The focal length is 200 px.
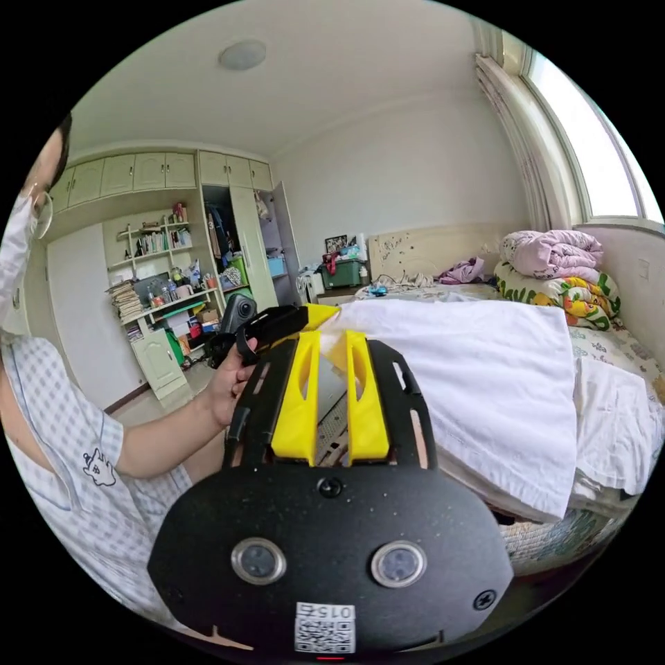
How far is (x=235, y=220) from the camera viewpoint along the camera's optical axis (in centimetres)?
215.1

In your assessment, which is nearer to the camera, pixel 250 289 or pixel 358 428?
pixel 358 428

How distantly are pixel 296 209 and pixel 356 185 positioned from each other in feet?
3.115

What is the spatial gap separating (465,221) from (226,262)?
2921 millimetres

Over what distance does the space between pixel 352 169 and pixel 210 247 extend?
2065mm

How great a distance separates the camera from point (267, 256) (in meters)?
2.717

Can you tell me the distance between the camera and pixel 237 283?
2318 millimetres

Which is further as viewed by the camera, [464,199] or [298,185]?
[298,185]

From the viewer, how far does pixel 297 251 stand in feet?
9.022

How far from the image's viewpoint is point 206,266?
80.85 inches

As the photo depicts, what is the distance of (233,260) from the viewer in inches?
89.24

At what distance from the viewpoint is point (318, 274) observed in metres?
2.354

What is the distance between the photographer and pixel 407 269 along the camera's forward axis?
2.097 m

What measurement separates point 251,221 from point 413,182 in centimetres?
218.5

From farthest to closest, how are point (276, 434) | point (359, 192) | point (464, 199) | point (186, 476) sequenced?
point (359, 192) > point (464, 199) > point (186, 476) > point (276, 434)

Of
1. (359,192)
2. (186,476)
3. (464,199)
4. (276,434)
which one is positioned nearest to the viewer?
(276,434)

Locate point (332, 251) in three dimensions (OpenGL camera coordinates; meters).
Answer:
(0.043, 1.186, -2.504)

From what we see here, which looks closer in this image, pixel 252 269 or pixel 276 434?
pixel 276 434

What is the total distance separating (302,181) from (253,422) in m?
3.254

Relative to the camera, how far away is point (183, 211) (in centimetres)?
182.0

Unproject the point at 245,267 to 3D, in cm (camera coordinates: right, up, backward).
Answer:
(-111.5, 94.9, -236.0)

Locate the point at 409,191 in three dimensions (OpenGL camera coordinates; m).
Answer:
(0.939, 1.738, -1.822)

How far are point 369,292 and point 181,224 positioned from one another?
2510 millimetres
